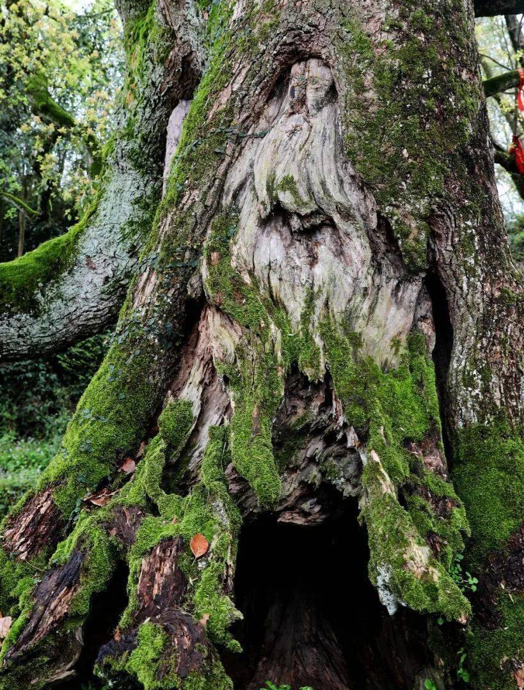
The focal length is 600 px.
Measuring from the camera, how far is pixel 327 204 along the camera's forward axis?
2.91 metres

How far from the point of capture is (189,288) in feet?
10.3

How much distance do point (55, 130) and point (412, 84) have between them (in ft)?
31.1

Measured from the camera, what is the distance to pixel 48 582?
8.14ft

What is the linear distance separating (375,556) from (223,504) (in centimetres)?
63

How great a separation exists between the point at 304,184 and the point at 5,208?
43.1 ft

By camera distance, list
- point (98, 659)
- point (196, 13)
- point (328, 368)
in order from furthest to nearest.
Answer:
point (196, 13) > point (328, 368) > point (98, 659)

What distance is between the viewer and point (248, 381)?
270 centimetres

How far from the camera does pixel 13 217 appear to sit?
47.3ft

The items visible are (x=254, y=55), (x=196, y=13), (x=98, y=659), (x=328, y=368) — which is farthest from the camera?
(x=196, y=13)

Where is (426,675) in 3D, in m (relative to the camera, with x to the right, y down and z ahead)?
(0.72, 1.44, 2.63)

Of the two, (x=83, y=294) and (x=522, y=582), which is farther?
(x=83, y=294)

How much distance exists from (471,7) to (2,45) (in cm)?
912

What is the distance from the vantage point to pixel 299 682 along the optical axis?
2.85 metres

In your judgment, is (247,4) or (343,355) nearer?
(343,355)

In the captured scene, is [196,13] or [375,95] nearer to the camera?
[375,95]

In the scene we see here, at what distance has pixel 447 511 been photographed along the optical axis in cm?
252

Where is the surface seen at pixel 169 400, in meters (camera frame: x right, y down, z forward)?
(-0.46, 0.28, 3.05)

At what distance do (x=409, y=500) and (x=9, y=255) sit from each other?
47.0ft

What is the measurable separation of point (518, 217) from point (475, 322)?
12894 millimetres

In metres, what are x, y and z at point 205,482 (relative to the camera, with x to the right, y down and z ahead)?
(-0.23, 0.57, 2.53)

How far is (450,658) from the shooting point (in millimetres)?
2542

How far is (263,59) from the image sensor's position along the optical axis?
3191 mm
